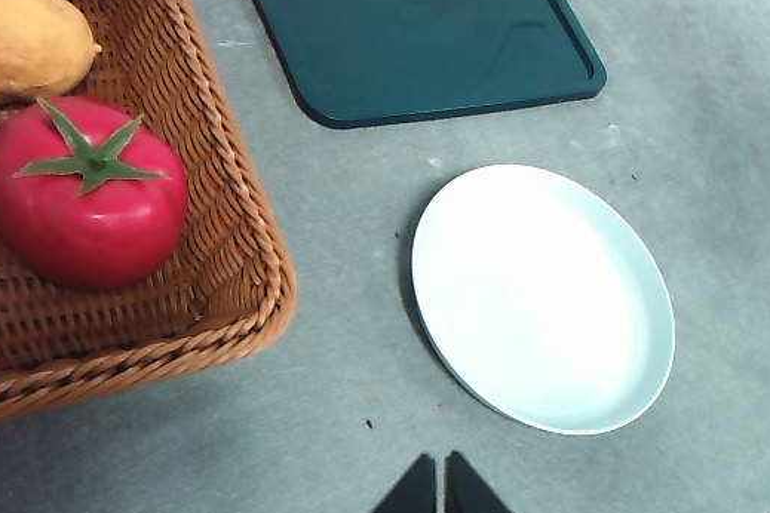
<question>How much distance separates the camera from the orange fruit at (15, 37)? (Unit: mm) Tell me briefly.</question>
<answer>The distance between the lens and the orange fruit at (15, 37) is 305 millimetres.</answer>
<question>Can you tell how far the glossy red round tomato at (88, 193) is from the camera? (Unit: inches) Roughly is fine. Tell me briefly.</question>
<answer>The depth of the glossy red round tomato at (88, 193) is 11 inches.</answer>
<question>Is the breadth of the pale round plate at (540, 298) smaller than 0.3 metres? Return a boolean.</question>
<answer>true</answer>
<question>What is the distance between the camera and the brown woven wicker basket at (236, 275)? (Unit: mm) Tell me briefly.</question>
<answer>The camera sees the brown woven wicker basket at (236, 275) at a depth of 322 millimetres.</answer>
